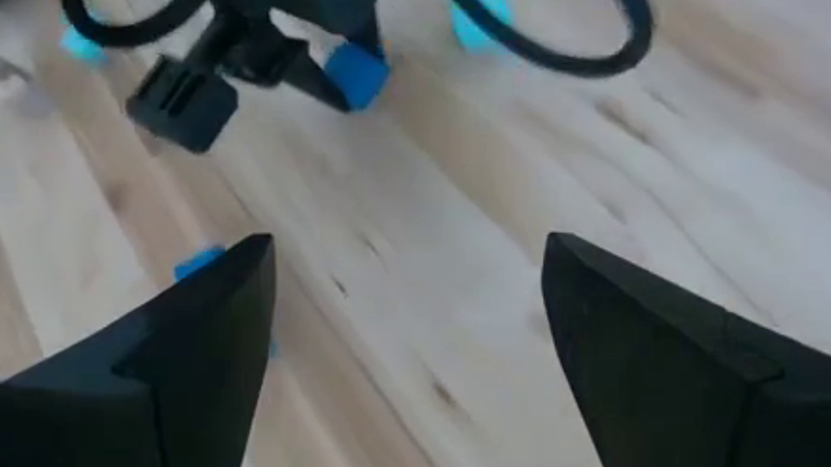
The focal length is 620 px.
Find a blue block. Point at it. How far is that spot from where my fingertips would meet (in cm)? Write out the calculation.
Where the fingertips would meet: pixel (413, 266), depth: about 10.9 cm
Blue block: pixel (356, 70), depth: about 33.1 cm
Forward = object depth - fingertip depth = 33.1 - 10.9 = 22.2 cm
Right of the fingertips: about -0.9 cm
Down from the fingertips: about -6.7 cm
Distance = sqrt(forward^2 + right^2 + down^2) = sqrt(22.2^2 + (-0.9)^2 + (-6.7)^2) = 23.2 cm
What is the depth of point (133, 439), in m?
0.053
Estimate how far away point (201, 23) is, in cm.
43.4
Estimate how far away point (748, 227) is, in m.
0.265
